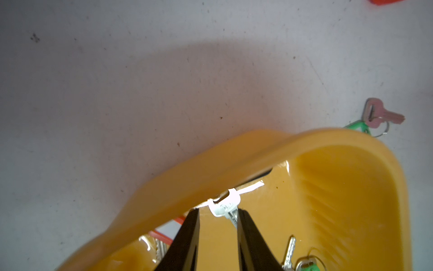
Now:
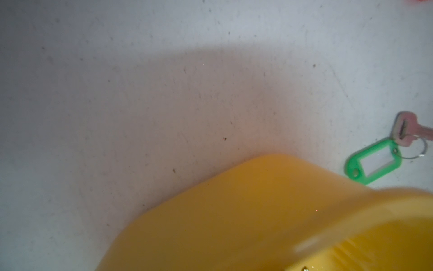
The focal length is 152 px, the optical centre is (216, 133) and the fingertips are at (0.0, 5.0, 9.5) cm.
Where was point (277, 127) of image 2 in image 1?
[264, 109]
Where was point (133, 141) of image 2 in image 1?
[144, 118]
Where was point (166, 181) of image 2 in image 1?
[171, 153]
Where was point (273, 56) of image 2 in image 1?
[260, 49]
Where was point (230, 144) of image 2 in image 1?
[225, 122]
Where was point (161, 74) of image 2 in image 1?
[169, 62]
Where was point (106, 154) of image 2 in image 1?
[122, 129]
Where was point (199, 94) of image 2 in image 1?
[199, 79]
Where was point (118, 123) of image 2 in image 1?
[132, 102]
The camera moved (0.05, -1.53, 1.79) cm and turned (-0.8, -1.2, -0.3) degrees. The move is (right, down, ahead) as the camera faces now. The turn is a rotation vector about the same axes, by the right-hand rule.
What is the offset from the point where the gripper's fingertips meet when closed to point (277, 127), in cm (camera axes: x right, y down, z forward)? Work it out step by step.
Match in image 1: (264, 109)
Lens distortion: small
Corrected for the turn = (264, 109) rotated by (0.8, 1.2, 0.3) degrees = (268, 107)
Shift in y = 107 − 127 = -20 px
Pixels from centre = 107 − 133 = -26 px
Depth = (focal length × move down − pixels from centre × move ahead) / shift = (152 × (-1.53) − (-26) × 1.79) / (-20) = (-232.56 − (-46.54)) / (-20) = -186.02 / (-20) = 9.3 cm
Right of the camera = (x − centre x) × depth / focal length = (277 − 216) × 9.3 / 152 = 3.7 cm
Down from the camera = (y − centre y) × depth / focal length = (127 − 133) × 9.3 / 152 = -0.4 cm
From the fingertips = (right, down, depth) − fingertips = (3.7, -0.4, 9.3) − (0.0, 5.0, 9.5) = (3.7, -5.4, -0.2) cm
Between the fingers? no
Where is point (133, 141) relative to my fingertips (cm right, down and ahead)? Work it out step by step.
Match in image 1: (144, 118)
Lens distortion: small
Corrected for the turn = (144, 118) rotated by (0.8, 1.2, 0.3) degrees = (148, 116)
Shift in y = 116 − 141 = -25 px
Pixels from centre = 116 − 133 = -17 px
Depth = (focal length × move down − pixels from centre × move ahead) / shift = (152 × (-1.53) − (-17) × 1.79) / (-25) = (-232.56 − (-30.43)) / (-25) = -202.13 / (-25) = 8.1 cm
Right of the camera = (x − centre x) × depth / focal length = (133 − 216) × 8.1 / 152 = -4.4 cm
Down from the camera = (y − centre y) × depth / focal length = (141 − 133) × 8.1 / 152 = 0.4 cm
From the fingertips = (right, down, depth) − fingertips = (-4.4, 0.4, 8.1) − (0.0, 5.0, 9.5) = (-4.4, -4.6, -1.4) cm
Between the fingers? no
